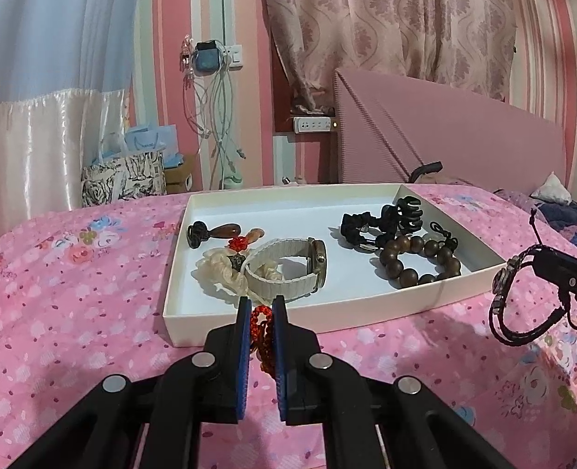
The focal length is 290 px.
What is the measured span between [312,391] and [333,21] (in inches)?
45.92

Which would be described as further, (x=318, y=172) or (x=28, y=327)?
(x=318, y=172)

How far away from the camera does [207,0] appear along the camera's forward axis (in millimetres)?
771

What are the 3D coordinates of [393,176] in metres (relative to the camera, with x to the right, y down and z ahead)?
(0.423, -0.229, 1.080)

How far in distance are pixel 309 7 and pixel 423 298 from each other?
3.564 feet

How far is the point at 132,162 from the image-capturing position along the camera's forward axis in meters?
0.63

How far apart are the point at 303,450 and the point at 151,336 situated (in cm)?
14.3

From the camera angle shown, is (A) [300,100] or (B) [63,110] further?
(A) [300,100]

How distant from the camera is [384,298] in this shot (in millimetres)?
206

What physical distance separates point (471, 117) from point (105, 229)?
1.49 metres

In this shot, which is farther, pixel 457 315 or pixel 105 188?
pixel 105 188

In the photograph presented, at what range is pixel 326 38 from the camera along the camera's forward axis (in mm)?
904

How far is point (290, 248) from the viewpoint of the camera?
269 mm

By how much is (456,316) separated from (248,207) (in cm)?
29.7

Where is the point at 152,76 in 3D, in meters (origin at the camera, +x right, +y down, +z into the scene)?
(-0.497, -0.599, 0.868)

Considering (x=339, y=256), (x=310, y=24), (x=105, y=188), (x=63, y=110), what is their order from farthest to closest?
(x=310, y=24) → (x=105, y=188) → (x=63, y=110) → (x=339, y=256)

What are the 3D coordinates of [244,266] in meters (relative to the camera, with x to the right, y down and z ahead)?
(-0.035, 0.026, 0.231)

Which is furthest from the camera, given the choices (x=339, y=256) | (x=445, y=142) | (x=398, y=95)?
(x=445, y=142)

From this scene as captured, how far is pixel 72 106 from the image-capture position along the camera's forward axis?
42.2 centimetres

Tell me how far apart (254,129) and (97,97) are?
59.0cm

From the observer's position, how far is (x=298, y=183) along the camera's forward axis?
1126 mm

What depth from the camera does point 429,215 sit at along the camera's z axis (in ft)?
1.21

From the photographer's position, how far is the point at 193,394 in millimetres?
60
